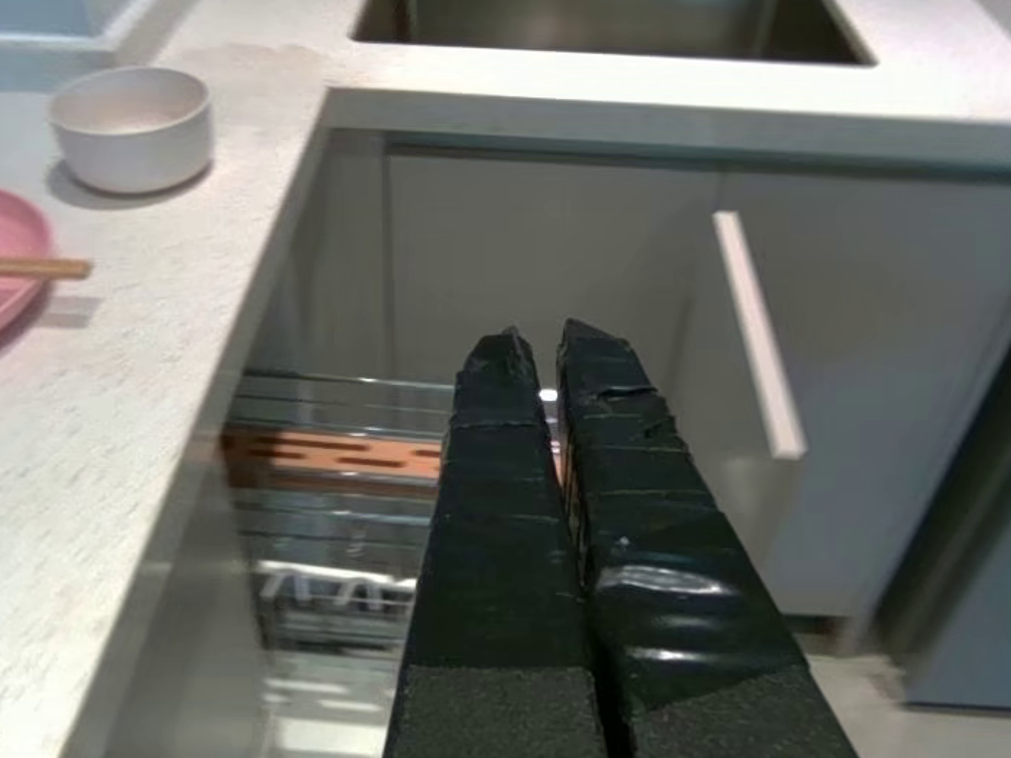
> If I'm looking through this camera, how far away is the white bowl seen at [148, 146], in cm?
65.2 centimetres
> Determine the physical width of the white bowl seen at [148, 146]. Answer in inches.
4.0 inches
